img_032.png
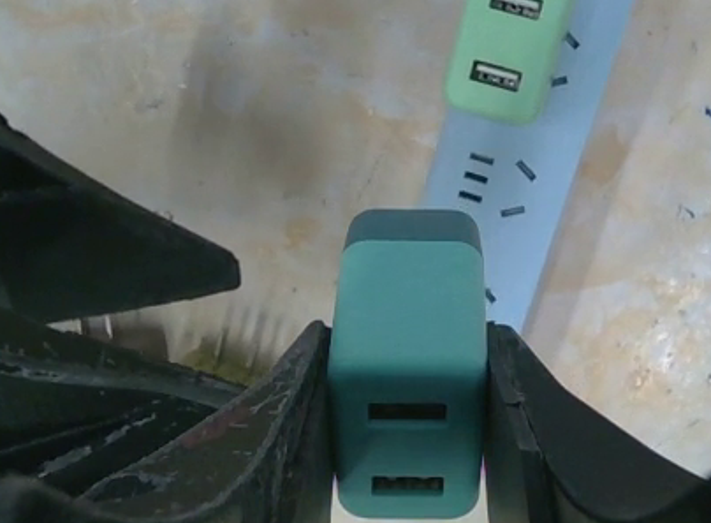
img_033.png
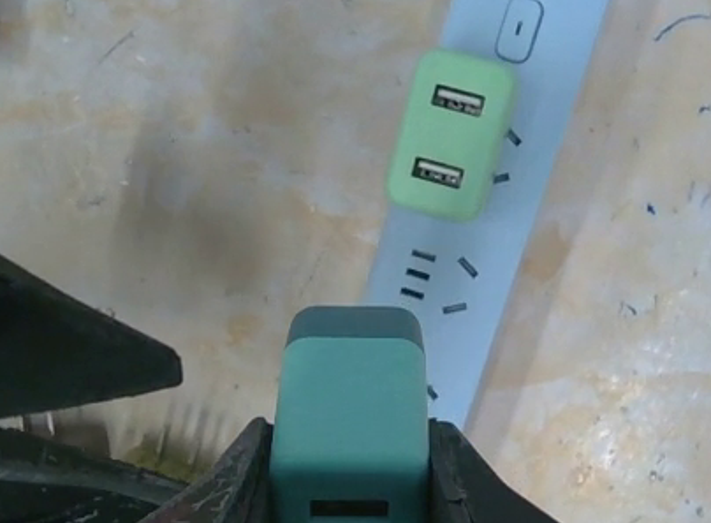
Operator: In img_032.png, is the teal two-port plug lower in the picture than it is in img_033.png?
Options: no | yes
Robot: no
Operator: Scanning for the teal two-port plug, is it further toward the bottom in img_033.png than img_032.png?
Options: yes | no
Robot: yes
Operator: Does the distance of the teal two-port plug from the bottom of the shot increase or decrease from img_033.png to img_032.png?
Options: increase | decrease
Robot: increase
